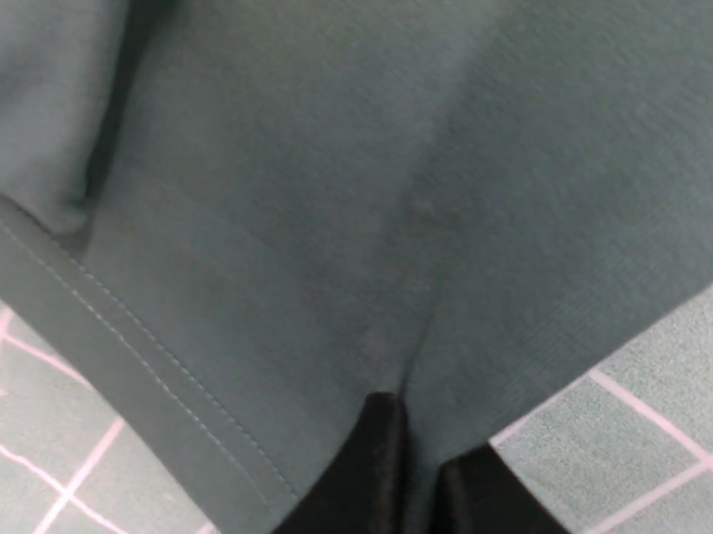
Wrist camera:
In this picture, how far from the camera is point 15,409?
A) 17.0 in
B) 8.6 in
B)
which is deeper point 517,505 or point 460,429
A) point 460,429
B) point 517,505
A)
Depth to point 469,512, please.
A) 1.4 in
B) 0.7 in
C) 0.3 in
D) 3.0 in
D)
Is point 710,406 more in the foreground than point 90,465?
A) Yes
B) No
A)
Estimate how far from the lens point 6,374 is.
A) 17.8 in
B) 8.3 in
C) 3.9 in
B)
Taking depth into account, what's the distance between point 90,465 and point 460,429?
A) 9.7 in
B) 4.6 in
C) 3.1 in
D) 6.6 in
D)
